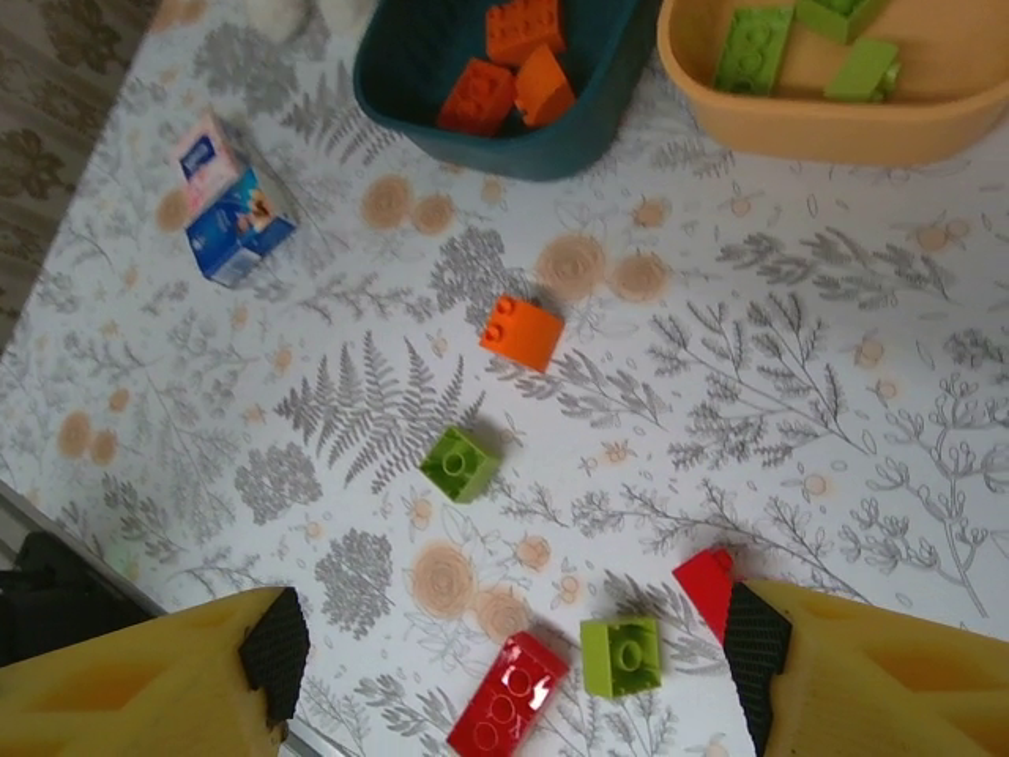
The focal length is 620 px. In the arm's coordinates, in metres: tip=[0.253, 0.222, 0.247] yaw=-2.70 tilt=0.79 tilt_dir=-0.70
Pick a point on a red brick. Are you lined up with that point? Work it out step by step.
Red brick: at (705, 576)
Going straight down, the gripper lands at: (690, 566)
Offset right in the picture ≈ 0.006 m
Offset up in the picture ≈ -0.004 m
Picture right, in the arm's axes = (cos(yaw), sin(yaw)) = (cos(-2.70), sin(-2.70)) = (-0.904, -0.427)
Picture up, in the arm's axes = (-sin(yaw), cos(yaw)) = (0.427, -0.904)
Move = offset right × picture right + offset up × picture up = 0.006 × (-0.904, -0.427) + (-0.004) × (0.427, -0.904) = (-0.007, 0.001) m
Goal = tip + move = (0.253, 0.222) + (-0.007, 0.001) = (0.246, 0.223) m
Length of the move = √((-0.007)² + 0.001²) = 0.007 m
Lined up (within 0.02 m)? 0.007 < 0.02, so yes
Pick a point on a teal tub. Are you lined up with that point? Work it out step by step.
Teal tub: at (607, 111)
Going straight down, the gripper lands at: (690, 566)
Offset right in the picture ≈ -0.021 m
Offset up in the picture ≈ 0.234 m
Picture right, in the arm's axes = (cos(yaw), sin(yaw)) = (cos(-2.70), sin(-2.70)) = (-0.904, -0.427)
Picture up, in the arm's axes = (-sin(yaw), cos(yaw)) = (0.427, -0.904)
Move = offset right × picture right + offset up × picture up = -0.021 × (-0.904, -0.427) + 0.234 × (0.427, -0.904) = (0.119, -0.203) m
Goal = tip + move = (0.253, 0.222) + (0.119, -0.203) = (0.372, 0.019) m
Length of the move = √(0.119² + (-0.203)²) = 0.235 m
Lined up (within 0.02 m)? 0.235 ≥ 0.02, so no
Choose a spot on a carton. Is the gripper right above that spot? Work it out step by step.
Carton: at (234, 204)
Going straight down, the gripper lands at: (690, 566)
Offset right in the picture ≈ -0.296 m
Offset up in the picture ≈ 0.249 m
Picture right, in the arm's axes = (cos(yaw), sin(yaw)) = (cos(-2.70), sin(-2.70)) = (-0.904, -0.427)
Picture up, in the arm's axes = (-sin(yaw), cos(yaw)) = (0.427, -0.904)
Move = offset right × picture right + offset up × picture up = -0.296 × (-0.904, -0.427) + 0.249 × (0.427, -0.904) = (0.374, -0.099) m
Goal = tip + move = (0.253, 0.222) + (0.374, -0.099) = (0.627, 0.123) m
Length of the move = √(0.374² + (-0.099)²) = 0.387 m
Lined up (within 0.02 m)? 0.387 ≥ 0.02, so no
